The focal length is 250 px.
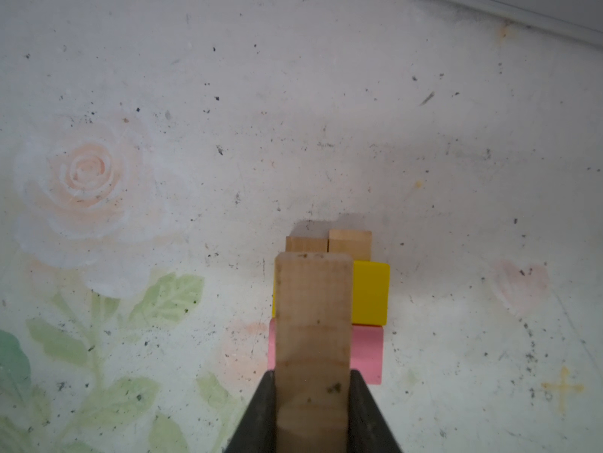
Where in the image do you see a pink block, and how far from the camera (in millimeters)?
(366,353), 127 millimeters

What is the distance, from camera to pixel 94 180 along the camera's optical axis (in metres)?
0.171

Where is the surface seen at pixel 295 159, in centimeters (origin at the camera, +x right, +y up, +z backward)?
(-0.3, 3.9, -16.3)

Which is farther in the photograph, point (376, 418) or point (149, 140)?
point (149, 140)

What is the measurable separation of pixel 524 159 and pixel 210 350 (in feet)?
0.747

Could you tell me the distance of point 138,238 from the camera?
0.551ft

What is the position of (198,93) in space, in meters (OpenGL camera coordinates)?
(-0.065, 0.078, -0.168)

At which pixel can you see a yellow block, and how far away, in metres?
(370, 291), 0.128 metres

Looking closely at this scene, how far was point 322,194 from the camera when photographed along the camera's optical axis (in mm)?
161

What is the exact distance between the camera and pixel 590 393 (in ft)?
0.480

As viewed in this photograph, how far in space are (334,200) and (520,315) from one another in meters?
0.135

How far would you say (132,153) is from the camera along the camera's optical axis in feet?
0.557

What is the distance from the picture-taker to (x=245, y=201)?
16.4 cm

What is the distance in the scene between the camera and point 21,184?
0.174 metres

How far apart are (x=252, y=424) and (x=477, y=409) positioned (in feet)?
0.531

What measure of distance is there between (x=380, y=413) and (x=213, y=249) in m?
0.129

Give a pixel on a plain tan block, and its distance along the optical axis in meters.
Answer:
[312, 333], 0.079 meters

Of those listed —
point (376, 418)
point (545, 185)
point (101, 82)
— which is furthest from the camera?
point (101, 82)

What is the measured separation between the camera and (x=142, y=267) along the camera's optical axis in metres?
0.167

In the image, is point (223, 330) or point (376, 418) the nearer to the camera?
point (376, 418)
